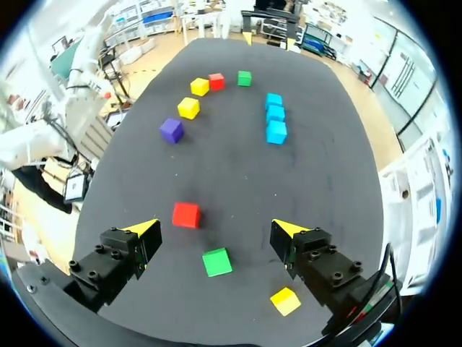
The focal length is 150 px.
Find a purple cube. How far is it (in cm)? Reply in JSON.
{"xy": [172, 131], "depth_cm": 24.1}
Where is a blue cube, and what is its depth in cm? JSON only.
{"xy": [276, 130], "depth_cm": 24.7}
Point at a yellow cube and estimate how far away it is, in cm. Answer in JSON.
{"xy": [188, 108], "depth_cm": 26.8}
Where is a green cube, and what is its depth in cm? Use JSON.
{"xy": [217, 264], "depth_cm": 16.0}
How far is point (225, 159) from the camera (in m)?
0.254
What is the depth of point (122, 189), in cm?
22.8
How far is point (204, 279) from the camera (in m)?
0.173
